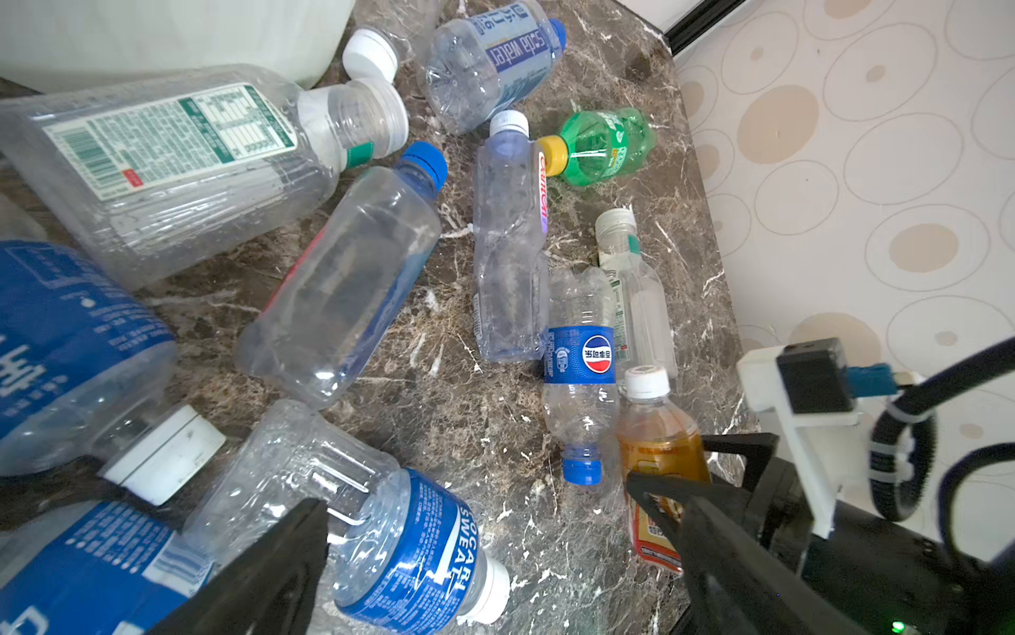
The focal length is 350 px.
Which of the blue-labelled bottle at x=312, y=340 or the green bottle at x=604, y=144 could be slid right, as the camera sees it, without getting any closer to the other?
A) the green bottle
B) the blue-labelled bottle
A
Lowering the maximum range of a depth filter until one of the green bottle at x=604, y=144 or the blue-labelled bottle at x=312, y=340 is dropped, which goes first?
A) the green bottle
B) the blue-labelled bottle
A
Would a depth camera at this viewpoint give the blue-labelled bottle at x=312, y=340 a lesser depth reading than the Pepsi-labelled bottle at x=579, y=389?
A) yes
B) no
A
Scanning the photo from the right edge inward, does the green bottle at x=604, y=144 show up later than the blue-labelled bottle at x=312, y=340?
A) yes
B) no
B
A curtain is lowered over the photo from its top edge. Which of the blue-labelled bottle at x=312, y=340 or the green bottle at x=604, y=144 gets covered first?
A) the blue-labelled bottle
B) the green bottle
B
